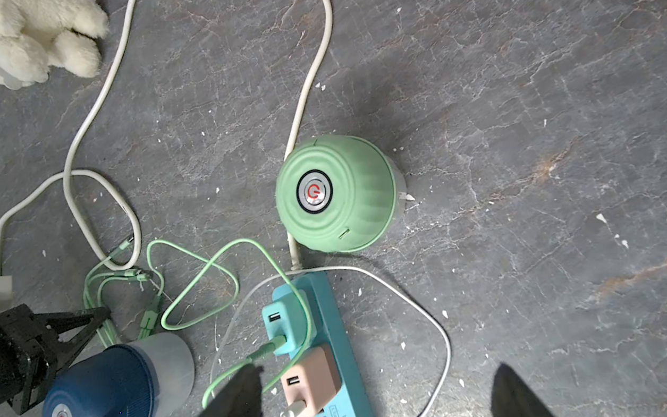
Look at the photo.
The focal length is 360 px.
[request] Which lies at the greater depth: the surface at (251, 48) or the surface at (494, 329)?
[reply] The surface at (251, 48) is the more distant one.
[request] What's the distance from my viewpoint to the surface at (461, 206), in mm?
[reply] About 314 mm from the camera.
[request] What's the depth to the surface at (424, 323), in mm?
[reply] 333 mm or so.
